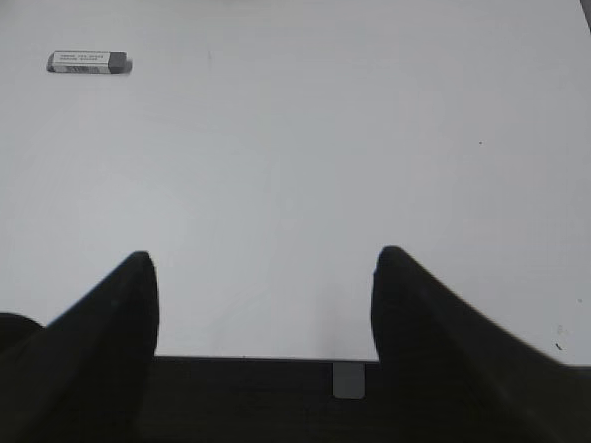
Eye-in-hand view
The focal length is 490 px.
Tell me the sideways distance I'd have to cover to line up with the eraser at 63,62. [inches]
6.1 in left.

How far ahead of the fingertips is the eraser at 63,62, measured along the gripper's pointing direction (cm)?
29.9 cm.

